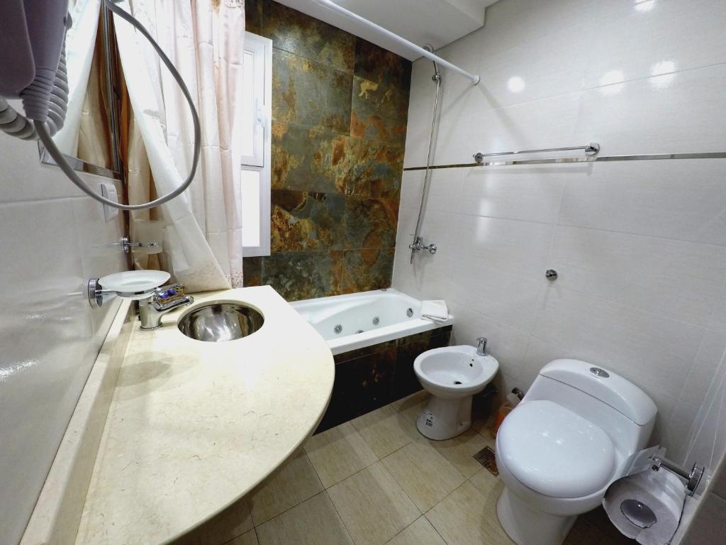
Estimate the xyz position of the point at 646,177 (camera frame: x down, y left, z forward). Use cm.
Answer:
(-40, -121, 122)

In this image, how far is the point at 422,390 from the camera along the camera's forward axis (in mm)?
2105

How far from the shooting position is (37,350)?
0.42 metres

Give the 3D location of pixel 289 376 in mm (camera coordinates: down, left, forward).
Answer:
(282, 199, 778)

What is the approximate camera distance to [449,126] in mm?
2043

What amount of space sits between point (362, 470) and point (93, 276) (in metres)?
1.42

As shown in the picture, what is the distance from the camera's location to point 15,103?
445mm

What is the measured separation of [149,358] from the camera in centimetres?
85

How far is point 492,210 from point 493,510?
1.58 m

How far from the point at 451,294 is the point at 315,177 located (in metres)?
1.33

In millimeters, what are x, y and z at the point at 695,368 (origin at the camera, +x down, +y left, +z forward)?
(384, -1330, 1144)

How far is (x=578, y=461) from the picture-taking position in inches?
42.7

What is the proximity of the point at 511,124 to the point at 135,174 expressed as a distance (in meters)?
1.98

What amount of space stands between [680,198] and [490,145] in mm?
947

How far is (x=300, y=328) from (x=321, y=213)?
4.34 ft

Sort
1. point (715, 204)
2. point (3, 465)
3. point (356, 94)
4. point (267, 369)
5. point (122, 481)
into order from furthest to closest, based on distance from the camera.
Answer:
1. point (356, 94)
2. point (715, 204)
3. point (267, 369)
4. point (122, 481)
5. point (3, 465)

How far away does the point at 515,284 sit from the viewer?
5.64ft

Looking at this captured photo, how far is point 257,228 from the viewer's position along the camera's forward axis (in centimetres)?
201

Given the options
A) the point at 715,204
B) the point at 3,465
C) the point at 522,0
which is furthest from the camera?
the point at 522,0

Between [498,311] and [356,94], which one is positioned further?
[356,94]

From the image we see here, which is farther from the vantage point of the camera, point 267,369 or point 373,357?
point 373,357

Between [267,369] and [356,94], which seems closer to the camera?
[267,369]

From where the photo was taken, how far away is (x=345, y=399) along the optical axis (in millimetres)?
1701
